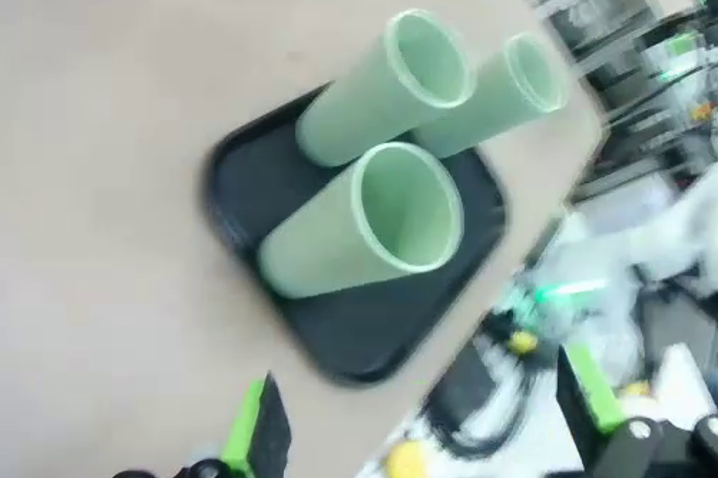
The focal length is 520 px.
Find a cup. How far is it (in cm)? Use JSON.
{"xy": [320, 248], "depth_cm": 34.1}
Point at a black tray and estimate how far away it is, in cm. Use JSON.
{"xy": [357, 331], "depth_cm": 45.3}
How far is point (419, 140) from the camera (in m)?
0.586
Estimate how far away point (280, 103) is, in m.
0.473
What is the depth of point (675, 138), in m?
2.306
